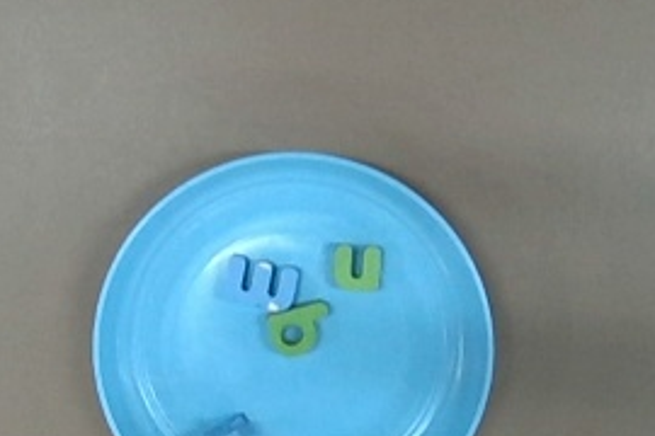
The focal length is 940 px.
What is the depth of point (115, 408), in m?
0.476
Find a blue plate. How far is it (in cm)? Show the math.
Location: (292, 374)
Edges: (93, 347), (491, 347)
Apparent size = 491 - 93 = 398 px
True size: about 20.0 cm
Depth = focal length * true size / apparent size = 940 * 20.0 / 398 = 47.2 cm
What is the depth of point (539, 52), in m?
0.479
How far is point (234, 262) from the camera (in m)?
0.482
